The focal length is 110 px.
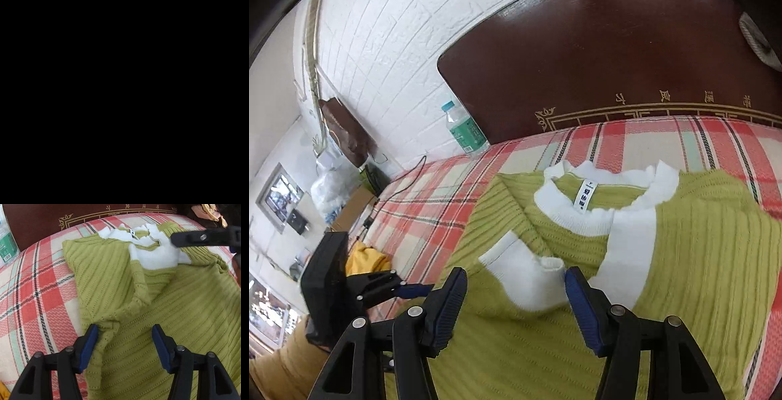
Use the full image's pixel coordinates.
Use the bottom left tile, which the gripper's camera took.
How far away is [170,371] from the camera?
0.205ft

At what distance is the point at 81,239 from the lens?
0.651 feet

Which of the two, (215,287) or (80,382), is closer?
(80,382)

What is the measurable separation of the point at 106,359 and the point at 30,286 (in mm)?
176

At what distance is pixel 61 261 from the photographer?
7.17 inches

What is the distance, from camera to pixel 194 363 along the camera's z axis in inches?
2.42

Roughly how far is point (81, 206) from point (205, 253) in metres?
0.368

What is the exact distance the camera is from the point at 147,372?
0.336 feet

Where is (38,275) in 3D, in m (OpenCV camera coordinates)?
(-0.153, -0.048, 0.167)

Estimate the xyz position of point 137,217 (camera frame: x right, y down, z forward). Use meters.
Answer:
(0.054, -0.274, 0.291)

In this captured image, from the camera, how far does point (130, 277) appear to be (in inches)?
5.73

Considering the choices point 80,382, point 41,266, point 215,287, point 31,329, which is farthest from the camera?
point 41,266

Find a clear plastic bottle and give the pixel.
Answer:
(4, 243)

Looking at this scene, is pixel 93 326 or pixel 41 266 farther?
pixel 41 266

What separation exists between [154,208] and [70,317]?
50.3cm

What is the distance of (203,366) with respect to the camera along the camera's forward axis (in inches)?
2.29

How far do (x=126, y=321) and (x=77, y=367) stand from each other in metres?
0.078

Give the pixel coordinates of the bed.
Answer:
(24, 300)

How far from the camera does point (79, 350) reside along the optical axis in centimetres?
7.6
